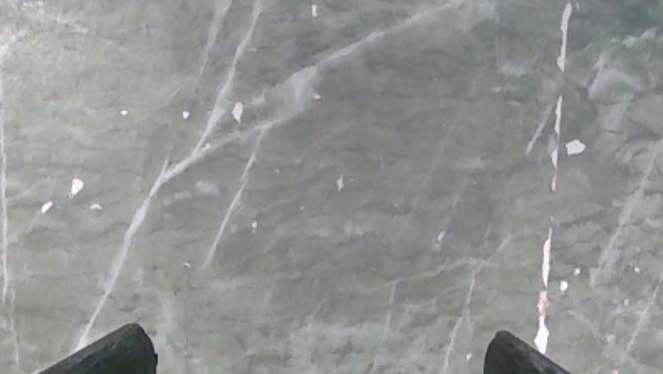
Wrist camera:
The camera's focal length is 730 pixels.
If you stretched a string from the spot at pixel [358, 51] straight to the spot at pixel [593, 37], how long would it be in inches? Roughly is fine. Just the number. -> 4
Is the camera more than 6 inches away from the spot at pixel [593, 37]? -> yes
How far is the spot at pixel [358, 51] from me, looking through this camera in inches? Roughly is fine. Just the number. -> 12
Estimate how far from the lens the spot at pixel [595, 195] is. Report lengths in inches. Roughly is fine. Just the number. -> 12
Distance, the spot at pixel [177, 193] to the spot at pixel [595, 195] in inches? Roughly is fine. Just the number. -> 7
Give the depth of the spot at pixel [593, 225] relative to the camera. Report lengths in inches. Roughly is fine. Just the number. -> 12
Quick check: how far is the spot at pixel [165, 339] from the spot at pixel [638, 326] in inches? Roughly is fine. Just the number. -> 8
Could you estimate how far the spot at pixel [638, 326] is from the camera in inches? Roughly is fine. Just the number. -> 12
